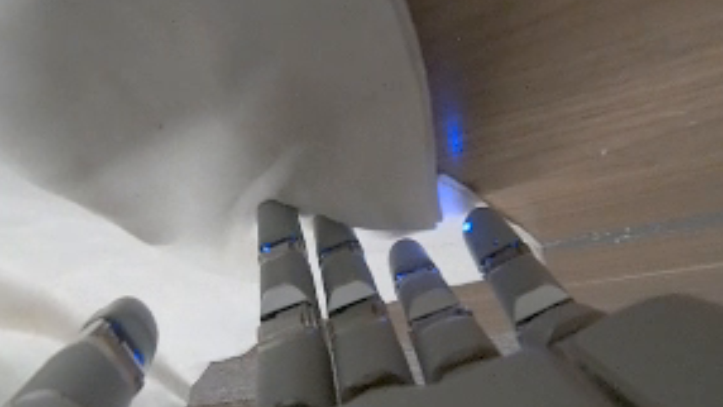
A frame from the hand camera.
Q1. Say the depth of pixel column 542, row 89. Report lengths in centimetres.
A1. Approximately 15.3cm.

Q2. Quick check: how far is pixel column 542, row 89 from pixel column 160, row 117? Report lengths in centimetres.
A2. Roughly 9.5cm.

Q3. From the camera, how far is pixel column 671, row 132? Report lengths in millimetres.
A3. Its depth is about 182mm.

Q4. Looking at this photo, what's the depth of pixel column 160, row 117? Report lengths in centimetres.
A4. Depth: 13.1cm.

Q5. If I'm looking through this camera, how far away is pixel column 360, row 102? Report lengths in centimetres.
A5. Pixel column 360, row 102 sits about 13.2cm away.

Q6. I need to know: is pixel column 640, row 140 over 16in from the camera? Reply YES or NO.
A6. NO

